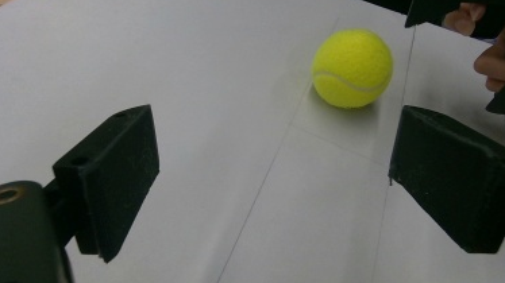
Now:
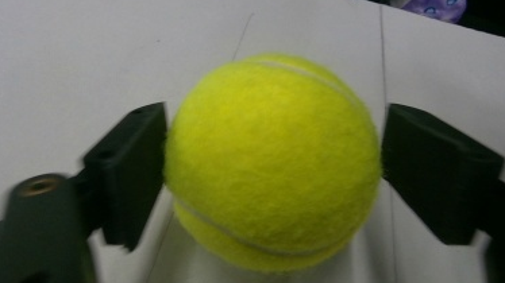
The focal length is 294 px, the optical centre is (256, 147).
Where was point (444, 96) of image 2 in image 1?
[445, 71]
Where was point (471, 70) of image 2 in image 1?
[467, 61]
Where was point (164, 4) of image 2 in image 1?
[293, 8]
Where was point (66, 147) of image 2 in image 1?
[259, 64]
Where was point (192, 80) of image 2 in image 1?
[309, 45]
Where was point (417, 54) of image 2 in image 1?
[434, 48]
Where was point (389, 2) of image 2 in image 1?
[440, 21]
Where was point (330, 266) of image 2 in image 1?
[368, 124]
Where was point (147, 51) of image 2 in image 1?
[287, 30]
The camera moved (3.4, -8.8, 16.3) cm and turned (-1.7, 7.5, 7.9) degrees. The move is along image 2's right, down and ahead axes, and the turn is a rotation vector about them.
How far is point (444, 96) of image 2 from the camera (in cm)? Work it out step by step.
Same point in image 1: (445, 71)
Lens distortion: small
Without the rotation = (445, 71) rotated by (1.7, -7.5, -7.9) degrees = (384, 46)
Disparity in x = 384 - 444 = -60 px
Pixels from centre = 384 - 256 = 128 px
Depth = (focal length * move right - pixels from centre * move ahead) / disparity = (294 * 3.4 - 128 * 16.3) / (-60) = (999.6 - 2086.4) / (-60) = -1086.8 / (-60) = 18.1 cm
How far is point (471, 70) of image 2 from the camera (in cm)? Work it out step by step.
Same point in image 1: (467, 61)
Lens distortion: small
Without the rotation = (467, 61) rotated by (1.7, -7.5, -7.9) degrees = (402, 35)
Disparity in x = 402 - 471 = -69 px
Pixels from centre = 402 - 256 = 146 px
Depth = (focal length * move right - pixels from centre * move ahead) / disparity = (294 * 3.4 - 146 * 16.3) / (-69) = (999.6 - 2379.8) / (-69) = -1380.2 / (-69) = 20.0 cm
